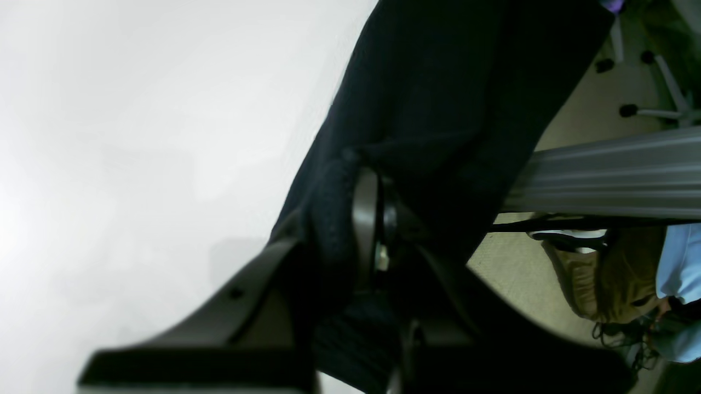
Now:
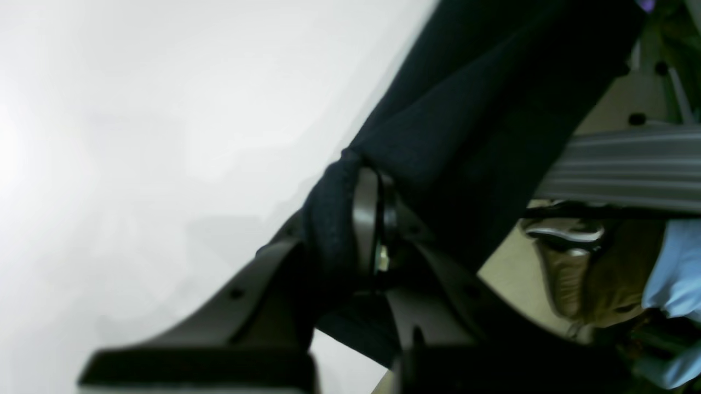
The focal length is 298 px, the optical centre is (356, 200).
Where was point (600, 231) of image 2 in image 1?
[604, 225]
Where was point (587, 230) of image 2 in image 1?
[592, 228]
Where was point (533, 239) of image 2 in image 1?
[541, 240]
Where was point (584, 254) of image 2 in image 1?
[592, 251]
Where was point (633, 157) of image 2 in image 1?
[603, 166]
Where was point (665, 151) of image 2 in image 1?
[632, 157]
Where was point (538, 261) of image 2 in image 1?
[550, 262]
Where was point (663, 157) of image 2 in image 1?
[631, 163]
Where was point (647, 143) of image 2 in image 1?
[613, 150]
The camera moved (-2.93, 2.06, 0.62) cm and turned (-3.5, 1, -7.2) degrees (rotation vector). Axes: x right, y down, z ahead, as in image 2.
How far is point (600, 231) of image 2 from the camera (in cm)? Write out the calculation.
Same point in image 1: (604, 225)
Lens distortion: small
Without the rotation = (604, 225) rotated by (3.5, -1, 7.2) degrees = (590, 236)
Disparity in x = 590 - 600 = -10 px
Pixels from centre = 590 - 356 = 234 px
Depth = (focal length * move right - pixels from centre * move ahead) / disparity = (298 * (-2.93) - 234 * 0.62) / (-10) = (-873.14 - 145.08) / (-10) = -1018.22 / (-10) = 101.8 cm
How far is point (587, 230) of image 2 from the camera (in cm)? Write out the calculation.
Same point in image 1: (592, 228)
Lens distortion: small
Without the rotation = (592, 228) rotated by (3.5, -1, 7.2) degrees = (578, 238)
Disparity in x = 578 - 587 = -9 px, too small to triangulate
Depth by eye ~ 103.9 cm
